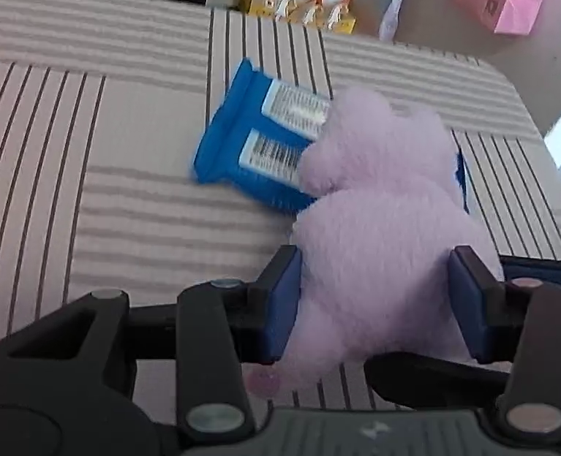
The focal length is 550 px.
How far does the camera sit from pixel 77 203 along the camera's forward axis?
22.0 cm

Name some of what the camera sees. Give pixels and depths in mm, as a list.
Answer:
- striped tabletop [25, 150]: 225 mm

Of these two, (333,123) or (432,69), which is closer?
(333,123)

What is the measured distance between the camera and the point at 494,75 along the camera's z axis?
36.8 cm

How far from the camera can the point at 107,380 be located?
0.257 feet

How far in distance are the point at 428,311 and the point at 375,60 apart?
226mm

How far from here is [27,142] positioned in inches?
8.98

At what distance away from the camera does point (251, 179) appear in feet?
0.768

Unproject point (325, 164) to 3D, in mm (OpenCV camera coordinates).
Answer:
(15, -22, 184)

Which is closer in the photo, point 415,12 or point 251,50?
point 251,50

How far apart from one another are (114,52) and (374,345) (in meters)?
0.208

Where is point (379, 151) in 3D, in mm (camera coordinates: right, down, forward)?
(34, -26, 185)

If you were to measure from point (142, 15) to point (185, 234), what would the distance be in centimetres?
14.9

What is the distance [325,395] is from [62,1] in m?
0.255

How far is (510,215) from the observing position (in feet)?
0.933

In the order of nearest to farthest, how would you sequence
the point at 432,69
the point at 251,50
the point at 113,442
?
the point at 113,442 < the point at 251,50 < the point at 432,69

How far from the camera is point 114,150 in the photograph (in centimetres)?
24.0

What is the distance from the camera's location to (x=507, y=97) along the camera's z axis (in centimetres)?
35.7
